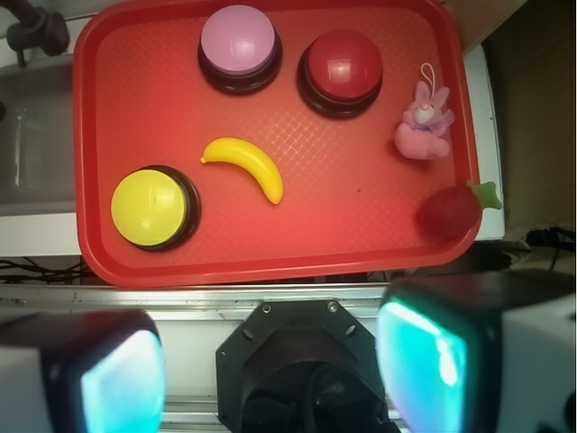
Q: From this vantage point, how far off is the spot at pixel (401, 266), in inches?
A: 11.5 inches.
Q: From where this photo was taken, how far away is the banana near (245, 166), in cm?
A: 28.7 centimeters.
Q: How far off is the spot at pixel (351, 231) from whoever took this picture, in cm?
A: 30.3 centimeters.
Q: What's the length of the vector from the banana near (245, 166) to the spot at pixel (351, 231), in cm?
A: 12.4 centimeters.
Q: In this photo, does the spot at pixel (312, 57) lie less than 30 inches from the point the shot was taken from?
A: Yes.
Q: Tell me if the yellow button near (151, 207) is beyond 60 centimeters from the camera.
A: No.
